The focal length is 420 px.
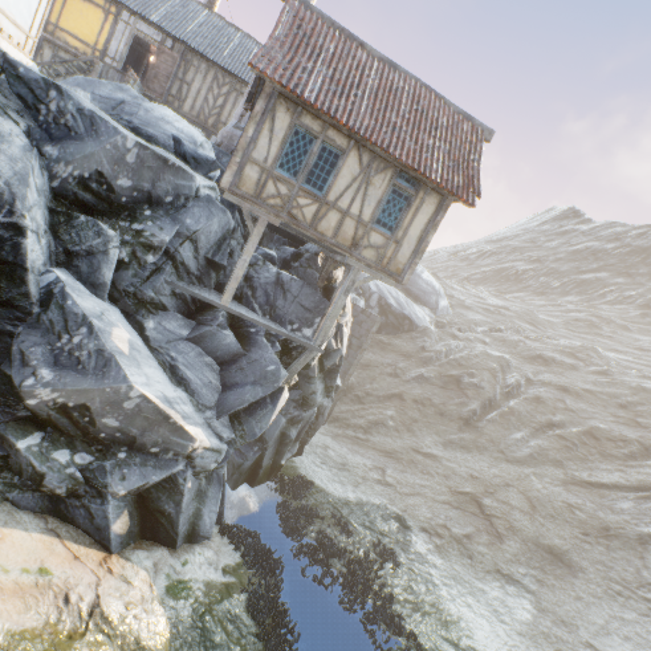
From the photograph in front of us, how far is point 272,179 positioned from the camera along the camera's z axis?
12017 millimetres

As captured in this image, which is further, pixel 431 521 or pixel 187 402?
pixel 431 521

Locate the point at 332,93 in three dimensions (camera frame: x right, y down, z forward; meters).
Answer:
(0.15, -6.47, 12.05)

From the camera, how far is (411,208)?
1321 centimetres

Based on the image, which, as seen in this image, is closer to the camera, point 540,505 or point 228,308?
point 228,308

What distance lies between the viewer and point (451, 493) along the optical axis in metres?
22.2

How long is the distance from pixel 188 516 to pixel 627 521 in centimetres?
2244

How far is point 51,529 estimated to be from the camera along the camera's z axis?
868 cm

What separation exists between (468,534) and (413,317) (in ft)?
80.2

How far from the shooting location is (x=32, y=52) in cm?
1394

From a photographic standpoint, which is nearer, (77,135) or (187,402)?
(77,135)

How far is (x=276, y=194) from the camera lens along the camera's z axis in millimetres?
12147

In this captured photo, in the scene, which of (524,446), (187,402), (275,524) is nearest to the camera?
(187,402)

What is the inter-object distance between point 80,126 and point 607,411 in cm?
3916

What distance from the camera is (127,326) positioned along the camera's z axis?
417 inches

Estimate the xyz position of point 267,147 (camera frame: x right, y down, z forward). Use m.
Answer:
(-1.64, -4.91, 11.79)

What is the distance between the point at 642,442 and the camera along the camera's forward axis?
30330 mm

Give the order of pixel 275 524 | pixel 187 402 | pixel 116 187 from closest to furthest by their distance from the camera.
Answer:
1. pixel 116 187
2. pixel 187 402
3. pixel 275 524

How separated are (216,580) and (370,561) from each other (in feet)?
22.7

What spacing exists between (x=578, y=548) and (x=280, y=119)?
2258 cm

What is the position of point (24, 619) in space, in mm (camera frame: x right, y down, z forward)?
(-5162, 5044, 6851)

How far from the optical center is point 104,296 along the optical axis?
1021 cm

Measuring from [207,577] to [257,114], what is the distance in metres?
12.3
